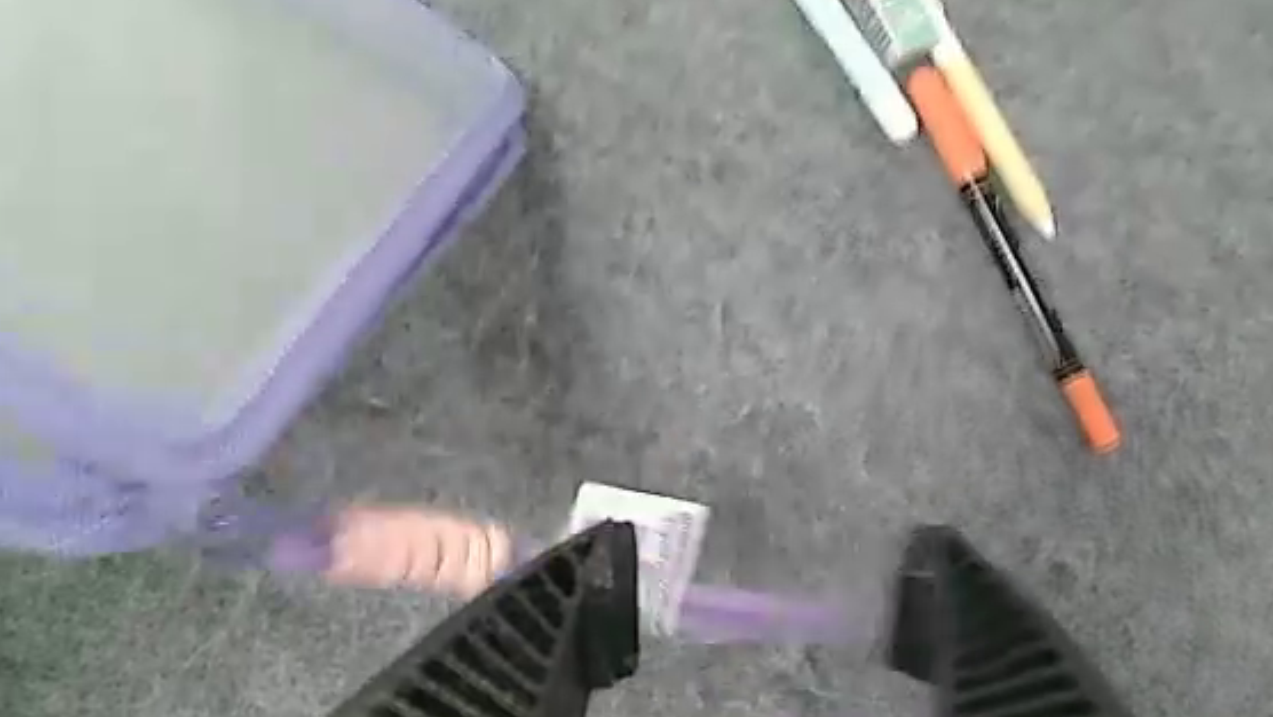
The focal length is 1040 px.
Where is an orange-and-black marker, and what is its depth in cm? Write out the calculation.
Pixel: (939, 113)
Endpoints: (916, 67), (1114, 447)
Apparent span = sqrt((1114 - 916)**2 + (447 - 67)**2) = 428 px
Physical span ~ 14.6 cm
Distance from the camera = focal length * physical span / apparent span = 1040 * 14.6 / 428 = 35.5 cm
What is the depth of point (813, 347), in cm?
34.0
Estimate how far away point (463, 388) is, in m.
0.321
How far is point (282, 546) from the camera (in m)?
0.304
